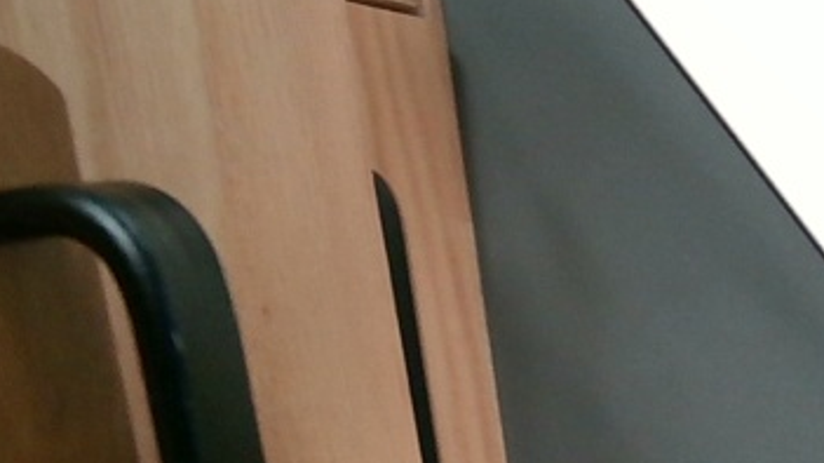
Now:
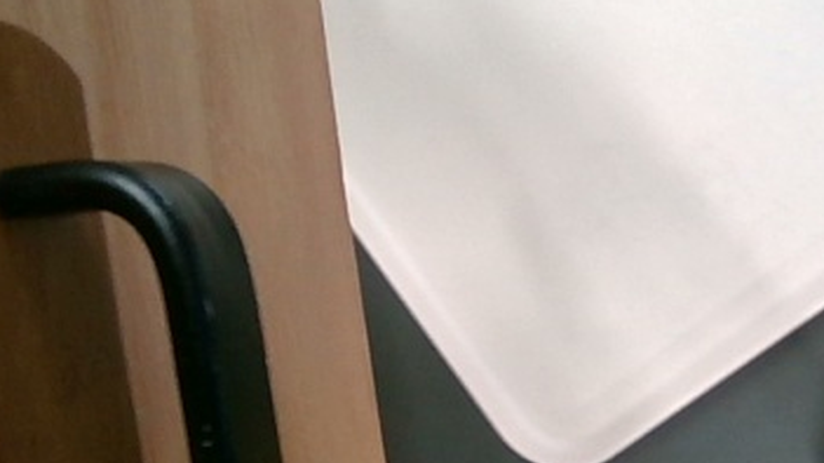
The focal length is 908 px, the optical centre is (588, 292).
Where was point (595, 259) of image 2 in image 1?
out of view
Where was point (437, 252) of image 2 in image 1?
out of view
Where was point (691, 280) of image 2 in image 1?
out of view
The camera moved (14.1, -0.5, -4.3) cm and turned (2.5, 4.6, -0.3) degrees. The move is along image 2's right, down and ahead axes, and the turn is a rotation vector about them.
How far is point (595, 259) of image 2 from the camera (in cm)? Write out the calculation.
In image 1: out of view, so can't triangulate
Depth ≈ 38.1 cm
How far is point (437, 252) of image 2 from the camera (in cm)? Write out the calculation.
In image 1: out of view, so can't triangulate
Depth ≈ 39.8 cm
